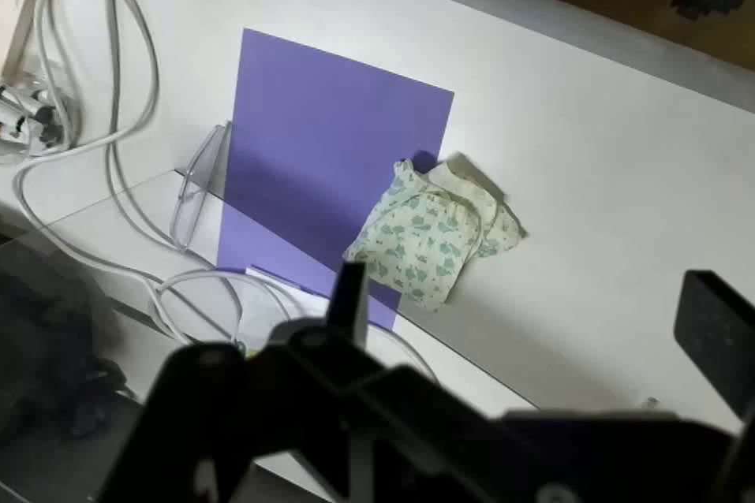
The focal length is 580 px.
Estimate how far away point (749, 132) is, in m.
0.56
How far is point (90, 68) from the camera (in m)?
0.74
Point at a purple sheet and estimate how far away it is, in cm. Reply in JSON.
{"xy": [335, 117], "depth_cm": 67.5}
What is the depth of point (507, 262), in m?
0.68
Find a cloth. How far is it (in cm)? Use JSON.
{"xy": [440, 224], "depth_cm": 64.9}
